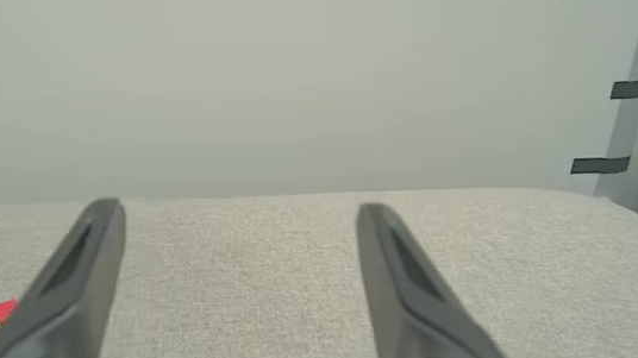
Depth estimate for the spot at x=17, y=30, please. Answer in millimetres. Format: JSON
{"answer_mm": 578}
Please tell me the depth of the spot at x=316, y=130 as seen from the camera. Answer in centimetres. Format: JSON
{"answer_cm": 67.3}
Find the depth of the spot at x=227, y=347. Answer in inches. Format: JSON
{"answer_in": 11.9}
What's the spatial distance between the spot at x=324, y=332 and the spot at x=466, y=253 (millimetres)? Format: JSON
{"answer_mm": 132}
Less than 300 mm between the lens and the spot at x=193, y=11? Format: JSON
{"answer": false}
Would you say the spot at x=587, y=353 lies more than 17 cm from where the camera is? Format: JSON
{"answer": true}
